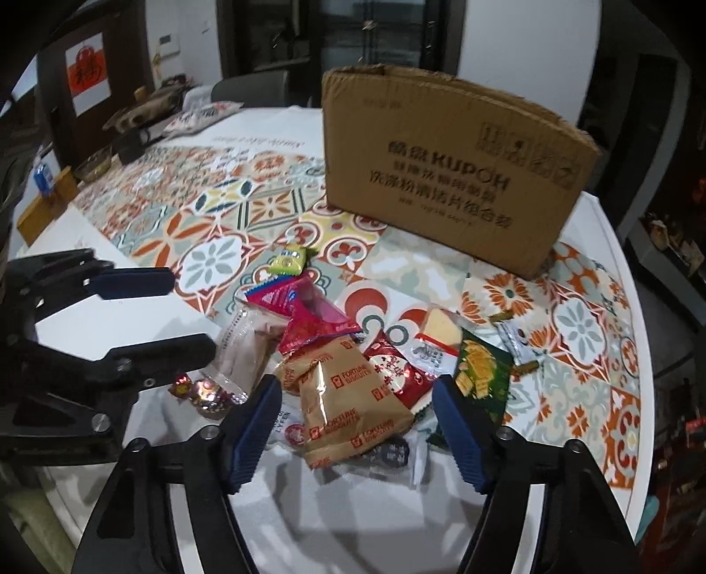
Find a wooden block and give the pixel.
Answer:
(45, 206)

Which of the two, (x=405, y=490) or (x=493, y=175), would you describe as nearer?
(x=405, y=490)

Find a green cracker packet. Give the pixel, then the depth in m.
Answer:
(480, 375), 0.164 m

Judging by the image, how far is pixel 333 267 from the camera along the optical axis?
238mm

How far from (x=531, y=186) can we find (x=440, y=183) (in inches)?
3.03

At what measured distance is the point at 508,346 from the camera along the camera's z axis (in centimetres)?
19.0

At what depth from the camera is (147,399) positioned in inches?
6.23

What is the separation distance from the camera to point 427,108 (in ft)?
0.52

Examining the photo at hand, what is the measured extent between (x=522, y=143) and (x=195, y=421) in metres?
0.31

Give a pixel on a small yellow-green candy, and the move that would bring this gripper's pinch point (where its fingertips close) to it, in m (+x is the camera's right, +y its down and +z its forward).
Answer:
(289, 262), offset (-0.058, -0.071, 0.093)

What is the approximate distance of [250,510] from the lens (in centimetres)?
12.5

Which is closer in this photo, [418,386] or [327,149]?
[418,386]

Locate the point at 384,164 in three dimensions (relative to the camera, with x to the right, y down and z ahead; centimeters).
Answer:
(2.4, -12.2, 21.7)

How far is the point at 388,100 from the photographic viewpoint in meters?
0.17

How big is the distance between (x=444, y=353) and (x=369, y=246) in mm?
125

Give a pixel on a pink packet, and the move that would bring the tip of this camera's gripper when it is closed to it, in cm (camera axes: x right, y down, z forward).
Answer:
[308,318], offset (-3.3, -2.7, 4.6)

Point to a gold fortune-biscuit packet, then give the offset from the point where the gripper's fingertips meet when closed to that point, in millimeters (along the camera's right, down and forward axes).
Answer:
(348, 402), offset (-6, 14, 4)

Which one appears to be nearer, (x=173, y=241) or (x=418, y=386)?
(x=418, y=386)

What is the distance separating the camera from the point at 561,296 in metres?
0.23

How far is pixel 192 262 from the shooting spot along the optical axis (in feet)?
0.80

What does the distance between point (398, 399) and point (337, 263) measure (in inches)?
5.33

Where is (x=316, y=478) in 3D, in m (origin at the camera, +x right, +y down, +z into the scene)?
(-0.025, 0.106, 0.140)
